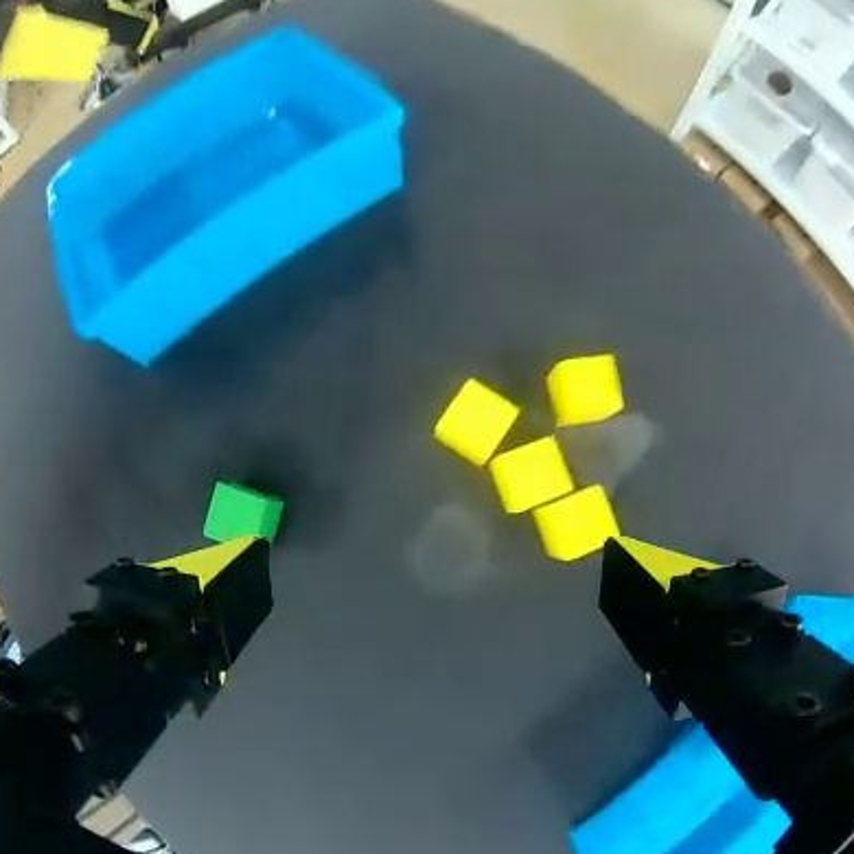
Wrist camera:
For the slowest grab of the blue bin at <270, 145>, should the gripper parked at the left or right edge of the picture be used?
Right

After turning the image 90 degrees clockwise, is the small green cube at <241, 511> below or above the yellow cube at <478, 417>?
Above

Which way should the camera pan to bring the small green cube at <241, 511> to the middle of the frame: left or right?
Left

